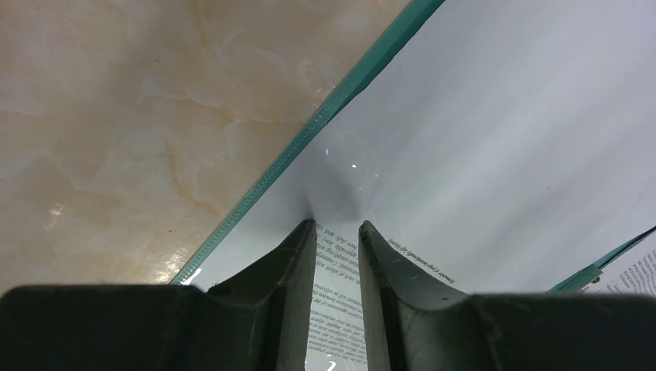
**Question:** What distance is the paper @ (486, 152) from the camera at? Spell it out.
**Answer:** Sixteen centimetres.

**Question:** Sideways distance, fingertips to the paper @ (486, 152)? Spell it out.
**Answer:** Seven centimetres right.

